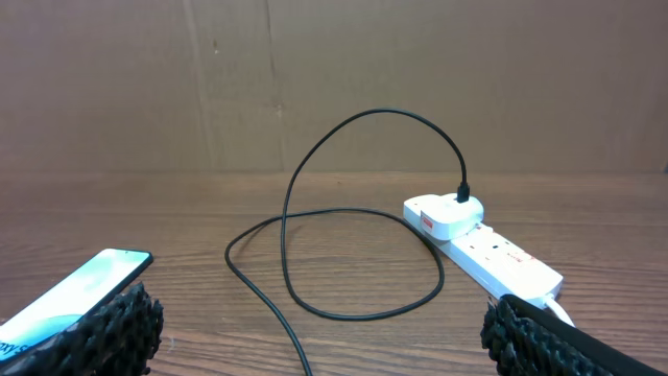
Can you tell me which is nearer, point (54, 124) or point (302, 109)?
point (302, 109)

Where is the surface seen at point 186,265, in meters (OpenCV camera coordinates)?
(-0.174, 0.095, 0.407)

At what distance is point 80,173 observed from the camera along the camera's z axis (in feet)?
2.264

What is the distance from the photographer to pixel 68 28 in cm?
58.9

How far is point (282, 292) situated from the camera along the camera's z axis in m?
0.359

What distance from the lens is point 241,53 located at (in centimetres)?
57.2

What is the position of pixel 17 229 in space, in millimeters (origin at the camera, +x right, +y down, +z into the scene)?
(-470, 63, 502)

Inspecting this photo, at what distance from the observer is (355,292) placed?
353 millimetres

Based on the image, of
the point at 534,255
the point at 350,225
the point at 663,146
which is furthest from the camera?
the point at 663,146

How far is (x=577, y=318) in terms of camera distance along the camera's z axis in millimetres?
310

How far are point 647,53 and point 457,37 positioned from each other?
0.276 m

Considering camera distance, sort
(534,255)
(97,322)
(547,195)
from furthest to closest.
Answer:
(547,195) > (534,255) > (97,322)

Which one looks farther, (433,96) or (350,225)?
(433,96)

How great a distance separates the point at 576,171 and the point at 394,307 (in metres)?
0.468

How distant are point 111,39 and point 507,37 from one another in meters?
0.660

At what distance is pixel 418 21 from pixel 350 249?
0.363 meters

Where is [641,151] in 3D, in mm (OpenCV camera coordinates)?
(516, -58, 557)

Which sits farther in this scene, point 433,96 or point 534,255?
point 433,96

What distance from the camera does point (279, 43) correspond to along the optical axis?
558 millimetres

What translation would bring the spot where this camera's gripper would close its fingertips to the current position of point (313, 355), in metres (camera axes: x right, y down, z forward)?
(-0.015, 0.110, 0.195)

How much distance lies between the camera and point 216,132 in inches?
25.16

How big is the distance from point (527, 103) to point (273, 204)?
442 mm

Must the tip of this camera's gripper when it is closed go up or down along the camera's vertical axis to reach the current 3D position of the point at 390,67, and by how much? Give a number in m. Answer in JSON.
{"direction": "up", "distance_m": 0.230}

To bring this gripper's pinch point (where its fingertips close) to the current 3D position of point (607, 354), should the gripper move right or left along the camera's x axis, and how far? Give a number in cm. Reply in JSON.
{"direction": "right", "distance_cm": 5.2}

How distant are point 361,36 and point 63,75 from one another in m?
0.560

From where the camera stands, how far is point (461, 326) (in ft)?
1.012

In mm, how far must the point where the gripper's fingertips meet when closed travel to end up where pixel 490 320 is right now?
48
